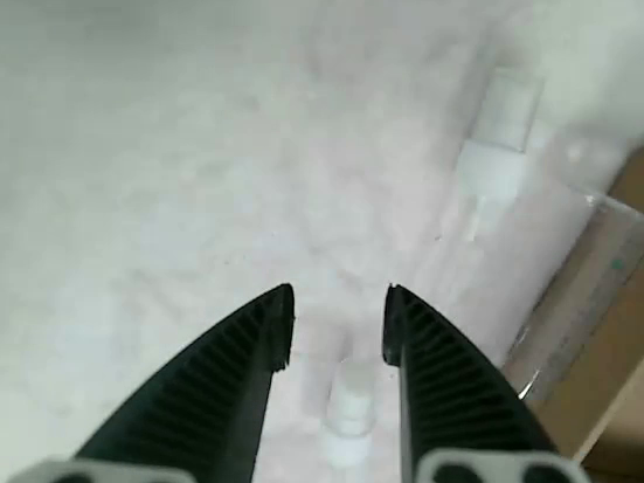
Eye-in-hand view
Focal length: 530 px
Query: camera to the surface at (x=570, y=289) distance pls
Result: approx. 0.24 metres
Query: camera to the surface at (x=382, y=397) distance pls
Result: approx. 0.23 metres
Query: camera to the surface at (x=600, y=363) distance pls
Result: approx. 0.22 metres
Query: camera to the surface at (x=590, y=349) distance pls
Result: approx. 0.23 metres
